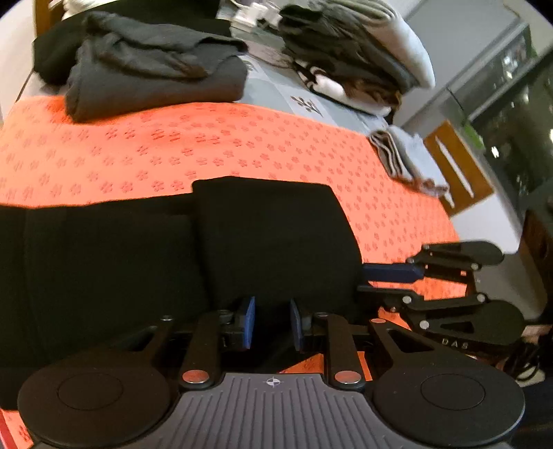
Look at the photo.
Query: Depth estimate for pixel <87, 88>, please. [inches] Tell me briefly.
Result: The image puts pixel <87, 88> at a depth of 6.0 inches.
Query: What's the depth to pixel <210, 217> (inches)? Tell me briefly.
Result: The z-distance from the camera to pixel <210, 217> is 6.6 inches.
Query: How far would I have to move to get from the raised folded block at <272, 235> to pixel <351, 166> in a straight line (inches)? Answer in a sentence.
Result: The distance separating the raised folded block at <272, 235> and pixel <351, 166> is roughly 9.9 inches.
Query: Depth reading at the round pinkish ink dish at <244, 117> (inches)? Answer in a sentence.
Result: No round pinkish ink dish in view, so I can't say.
